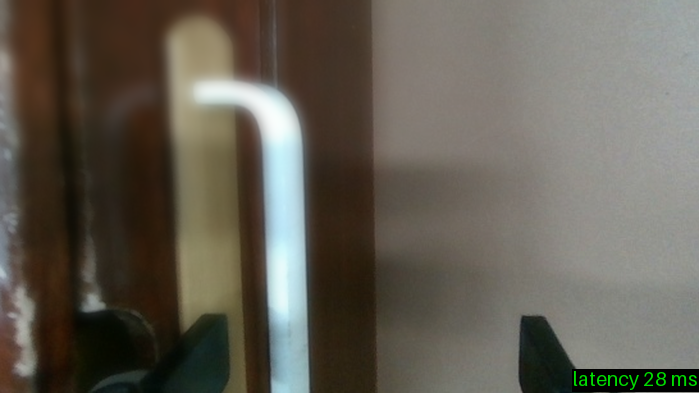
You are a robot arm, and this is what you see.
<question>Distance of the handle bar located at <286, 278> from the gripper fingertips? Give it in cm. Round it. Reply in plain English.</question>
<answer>Approximately 4cm.</answer>
